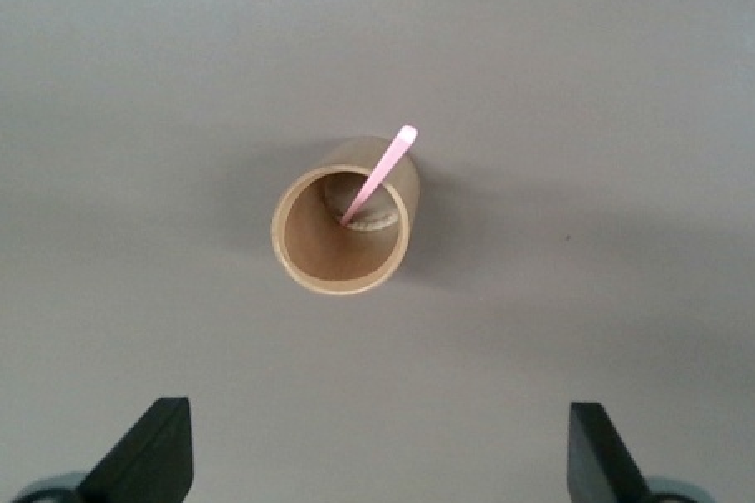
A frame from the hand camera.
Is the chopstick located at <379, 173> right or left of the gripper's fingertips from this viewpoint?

left

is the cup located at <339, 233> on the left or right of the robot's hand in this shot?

left

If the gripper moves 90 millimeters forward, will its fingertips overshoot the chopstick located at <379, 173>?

Nope

